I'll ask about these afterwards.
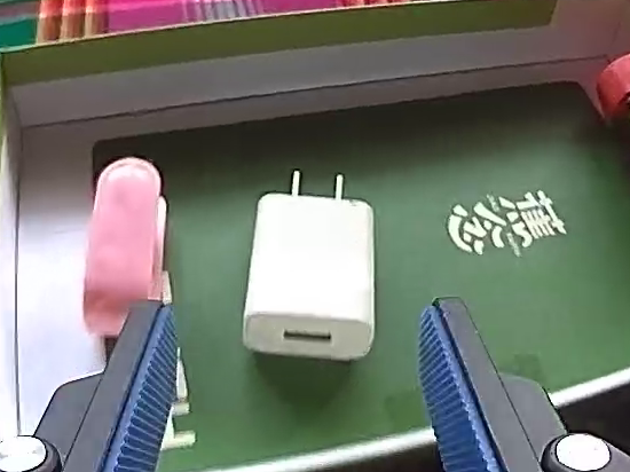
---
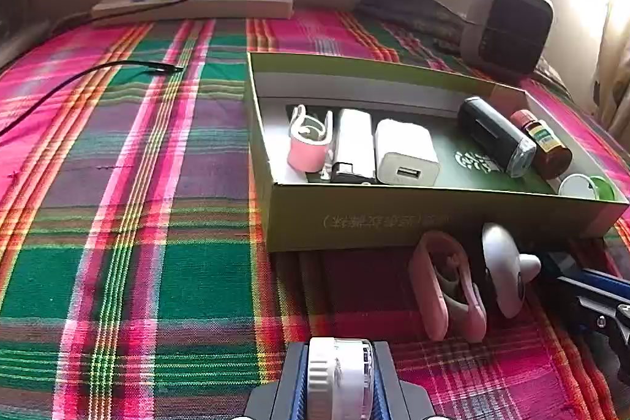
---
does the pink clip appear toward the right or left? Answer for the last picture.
right
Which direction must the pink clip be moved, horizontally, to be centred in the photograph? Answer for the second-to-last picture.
right
